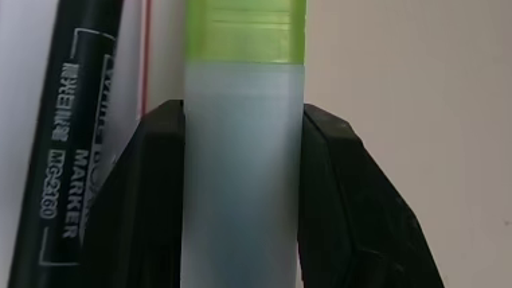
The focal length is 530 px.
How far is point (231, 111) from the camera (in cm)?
10.7
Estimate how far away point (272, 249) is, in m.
0.110
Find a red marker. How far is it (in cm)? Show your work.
Location: (77, 85)
Edge pixels: (41, 103), (104, 114)
Span in the image = sqrt((104 - 41)**2 + (114 - 103)**2) = 64 px
Actual span ~ 1.7 cm
Distance = focal length * actual span / span in the image = 530 * 1.7 / 64 = 14.1 cm
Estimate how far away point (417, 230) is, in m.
0.082
